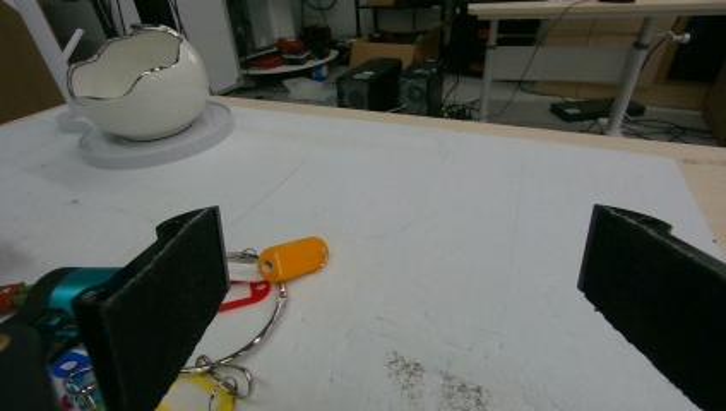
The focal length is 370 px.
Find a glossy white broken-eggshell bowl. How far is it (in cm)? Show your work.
Pixel: (139, 84)
Opposite edges: (83, 114), (201, 60)
Span in the image = √((201 − 83)² + (114 − 60)²) = 130 px
Real span ≈ 12.8 cm
Depth = focal length × real span ÷ span in the image = 370 × 12.8 ÷ 130 = 36.4 cm
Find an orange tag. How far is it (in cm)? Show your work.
Pixel: (293, 259)
Opposite edges: (258, 270), (327, 248)
Span in the image = √((327 − 258)² + (270 − 248)²) = 72 px
Real span ≈ 4.5 cm
Depth = focal length × real span ÷ span in the image = 370 × 4.5 ÷ 72 = 23.1 cm
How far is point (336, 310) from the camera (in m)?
0.21
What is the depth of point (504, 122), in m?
1.98
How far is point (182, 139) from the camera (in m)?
0.40
